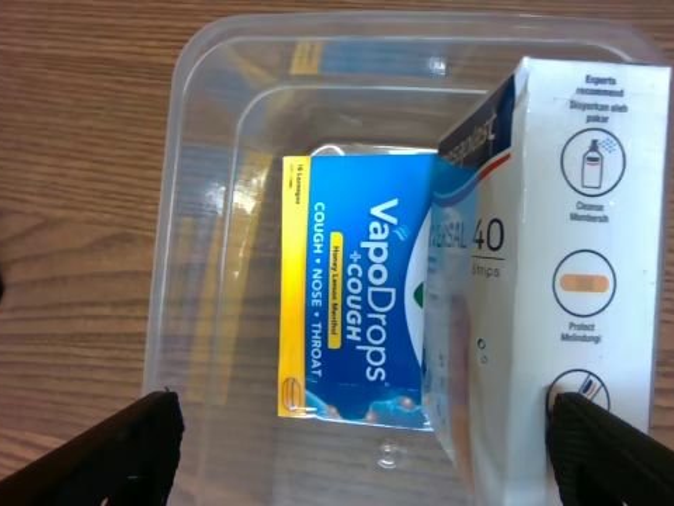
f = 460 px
1. From the camera's point of view, is pixel (207,78) or pixel (389,430) farther away?
The more distant is pixel (389,430).
2. Could you estimate how far pixel (32,225) is from the camera?
Close to 26.0 centimeters.
3. Identify whichever of pixel (364,418) and pixel (79,280) lies farther from the camera.
Pixel (79,280) is further away.
4. Can you tell me whether pixel (211,51) or pixel (245,427) is closer to the camera?
Looks like pixel (211,51).
5. I want to know how far pixel (207,78) is from pixel (245,427).
~17.3 centimeters
